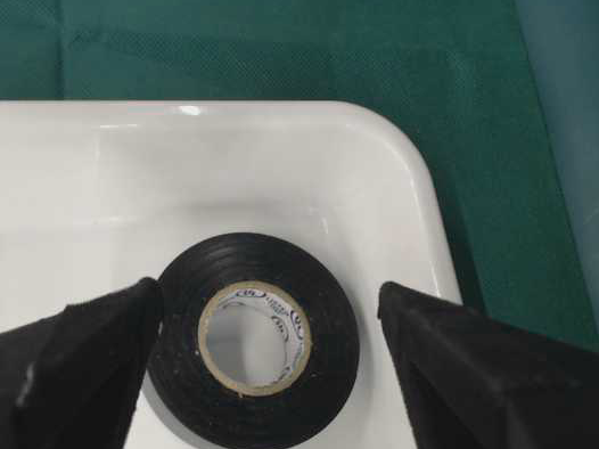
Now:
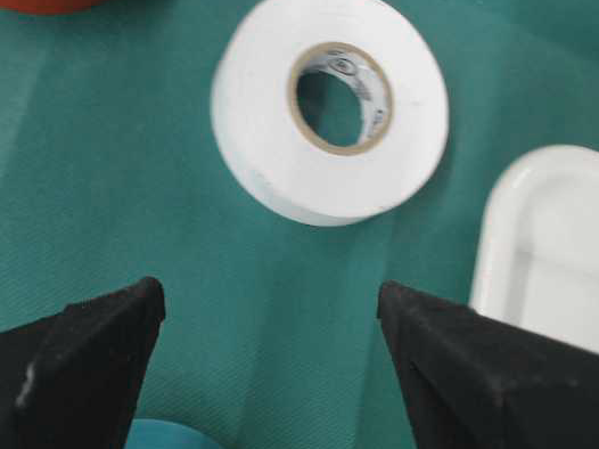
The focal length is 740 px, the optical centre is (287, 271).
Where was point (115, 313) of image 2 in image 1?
on the gripper
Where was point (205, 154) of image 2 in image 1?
out of view
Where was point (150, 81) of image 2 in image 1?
out of view
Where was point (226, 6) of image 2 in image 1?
out of view
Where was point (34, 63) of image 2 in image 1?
out of view
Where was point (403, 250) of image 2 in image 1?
out of view
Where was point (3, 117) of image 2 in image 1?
out of view
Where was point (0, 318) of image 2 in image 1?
out of view
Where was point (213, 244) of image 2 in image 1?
out of view
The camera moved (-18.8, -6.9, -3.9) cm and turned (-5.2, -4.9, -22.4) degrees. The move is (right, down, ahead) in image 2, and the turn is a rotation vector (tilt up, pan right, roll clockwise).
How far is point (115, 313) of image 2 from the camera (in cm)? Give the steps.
Match in image 1: it moves with the camera, so can't triangulate
Estimated depth ≈ 12.3 cm
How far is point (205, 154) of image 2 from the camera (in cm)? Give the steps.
Match in image 1: out of view, so can't triangulate
Estimated depth ≈ 24.1 cm
